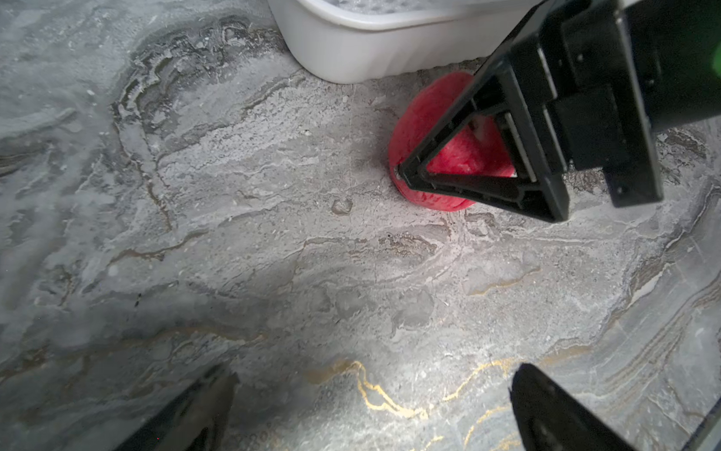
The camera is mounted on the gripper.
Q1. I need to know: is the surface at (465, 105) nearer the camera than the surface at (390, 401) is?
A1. yep

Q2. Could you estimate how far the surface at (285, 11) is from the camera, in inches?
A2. 6.7 in

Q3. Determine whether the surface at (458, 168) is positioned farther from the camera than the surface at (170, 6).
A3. nope

